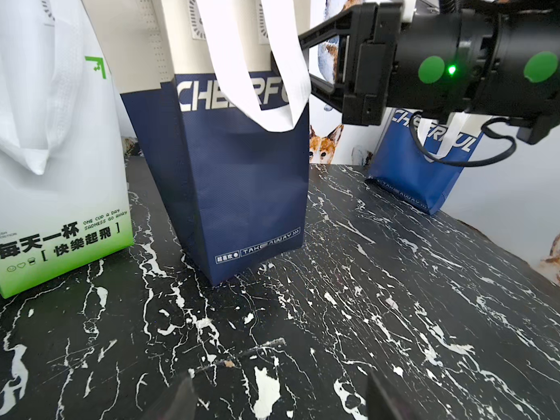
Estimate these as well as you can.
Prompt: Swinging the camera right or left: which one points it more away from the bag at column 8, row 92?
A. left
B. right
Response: B. right

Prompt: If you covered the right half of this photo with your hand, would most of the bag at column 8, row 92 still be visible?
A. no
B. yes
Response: B. yes

